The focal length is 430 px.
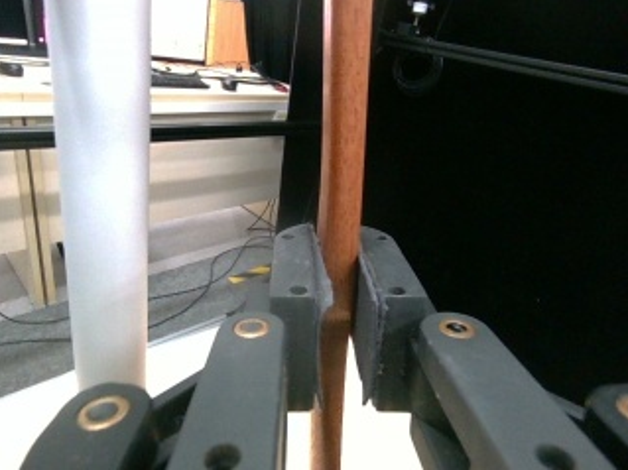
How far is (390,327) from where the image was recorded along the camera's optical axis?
7.9 cm

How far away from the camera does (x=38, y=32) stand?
1.318 meters

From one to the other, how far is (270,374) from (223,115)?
1.566 metres

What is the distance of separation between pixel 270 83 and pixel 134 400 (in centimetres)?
191.2

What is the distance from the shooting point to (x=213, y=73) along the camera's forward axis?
178.8cm

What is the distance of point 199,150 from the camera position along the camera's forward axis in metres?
1.587

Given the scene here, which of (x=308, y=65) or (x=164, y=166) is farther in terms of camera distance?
(x=164, y=166)

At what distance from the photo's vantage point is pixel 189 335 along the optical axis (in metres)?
0.538

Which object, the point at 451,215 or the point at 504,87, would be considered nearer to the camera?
the point at 504,87

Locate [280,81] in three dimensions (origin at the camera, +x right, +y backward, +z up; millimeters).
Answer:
(-159, -1994, 720)

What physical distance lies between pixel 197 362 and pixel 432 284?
1084mm

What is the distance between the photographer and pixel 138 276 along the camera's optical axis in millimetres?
114

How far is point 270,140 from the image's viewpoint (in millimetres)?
1839

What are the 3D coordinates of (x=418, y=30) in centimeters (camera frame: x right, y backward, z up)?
(32.0, -133.1, 63.2)

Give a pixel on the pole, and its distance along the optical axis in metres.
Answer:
(101,183), 0.095 metres

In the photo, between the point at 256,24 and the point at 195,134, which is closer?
the point at 195,134

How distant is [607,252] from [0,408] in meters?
1.241

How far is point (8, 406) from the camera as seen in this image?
15.79 inches
